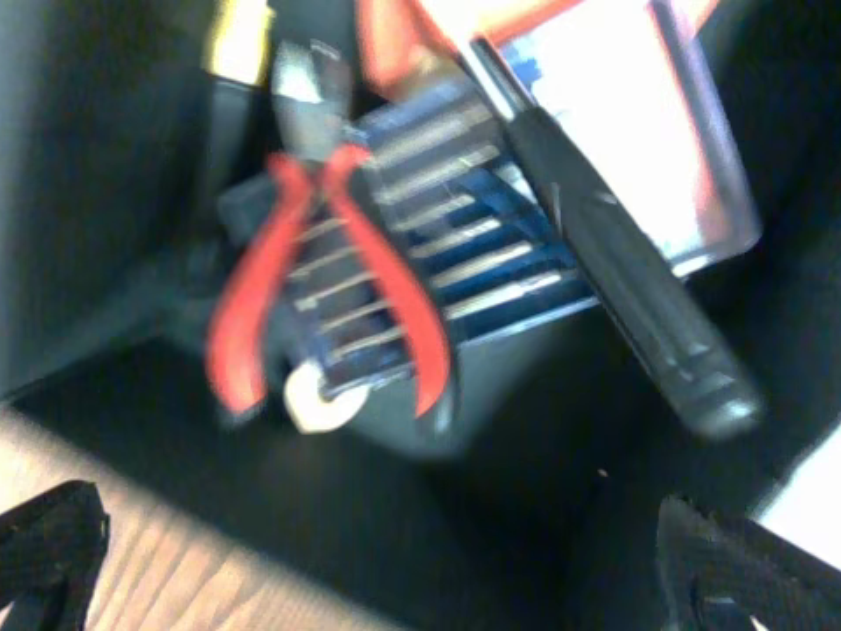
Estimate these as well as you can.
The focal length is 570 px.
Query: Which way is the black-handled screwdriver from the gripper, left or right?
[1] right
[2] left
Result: 1
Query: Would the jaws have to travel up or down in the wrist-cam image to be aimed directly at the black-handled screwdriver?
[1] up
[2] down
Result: 1
